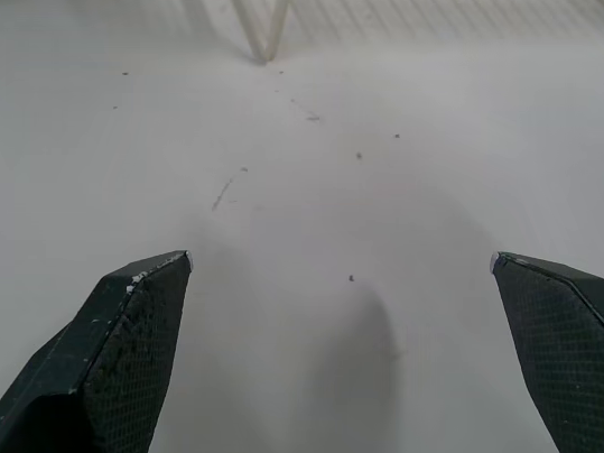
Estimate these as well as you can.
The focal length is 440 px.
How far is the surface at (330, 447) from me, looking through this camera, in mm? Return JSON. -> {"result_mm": 94}
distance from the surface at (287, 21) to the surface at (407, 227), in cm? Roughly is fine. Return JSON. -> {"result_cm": 9}
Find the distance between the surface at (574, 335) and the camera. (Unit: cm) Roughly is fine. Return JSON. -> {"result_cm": 7}
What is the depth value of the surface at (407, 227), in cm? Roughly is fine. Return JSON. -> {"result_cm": 13}
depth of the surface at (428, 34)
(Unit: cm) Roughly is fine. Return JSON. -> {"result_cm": 19}
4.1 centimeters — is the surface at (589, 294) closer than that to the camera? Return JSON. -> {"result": false}
